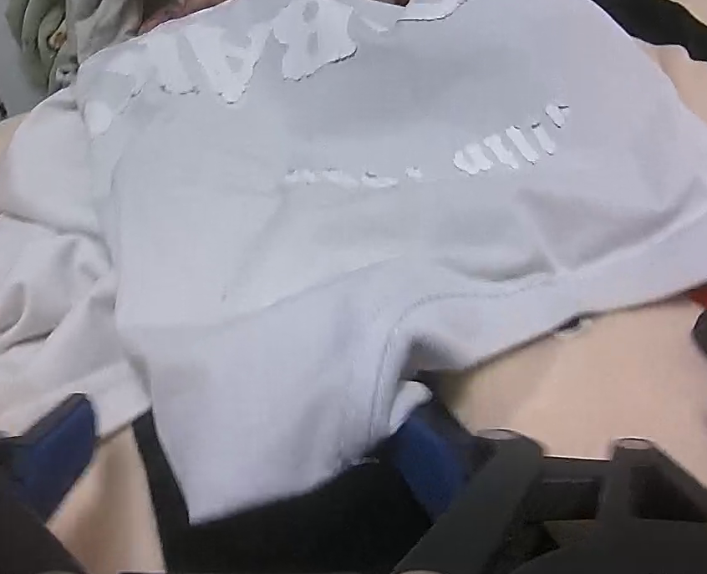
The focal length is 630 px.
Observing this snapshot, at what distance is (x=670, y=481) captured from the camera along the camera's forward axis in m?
0.084

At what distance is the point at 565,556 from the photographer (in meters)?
0.067

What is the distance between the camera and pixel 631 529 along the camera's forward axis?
71mm

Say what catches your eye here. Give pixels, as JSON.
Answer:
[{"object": "white T-shirt", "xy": [321, 192]}]

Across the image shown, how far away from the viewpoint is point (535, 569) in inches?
2.59

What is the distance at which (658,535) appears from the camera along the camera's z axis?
0.069m
